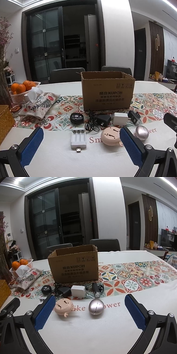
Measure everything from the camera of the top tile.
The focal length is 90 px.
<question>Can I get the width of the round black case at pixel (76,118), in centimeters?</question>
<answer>My estimate is 5.5 centimeters.</answer>
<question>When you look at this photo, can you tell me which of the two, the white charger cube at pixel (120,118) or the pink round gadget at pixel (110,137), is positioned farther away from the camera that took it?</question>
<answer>The white charger cube lies farther out.</answer>
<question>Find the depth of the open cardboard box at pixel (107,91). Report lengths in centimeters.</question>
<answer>It's about 36.4 centimeters away.</answer>
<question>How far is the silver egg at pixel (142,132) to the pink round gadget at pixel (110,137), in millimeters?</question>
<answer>They're about 115 millimeters apart.</answer>
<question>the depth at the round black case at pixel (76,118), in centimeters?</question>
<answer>The camera is 34.4 centimeters from the round black case at pixel (76,118).</answer>
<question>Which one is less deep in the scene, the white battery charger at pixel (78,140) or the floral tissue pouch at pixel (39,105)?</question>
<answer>The white battery charger sits closer.</answer>
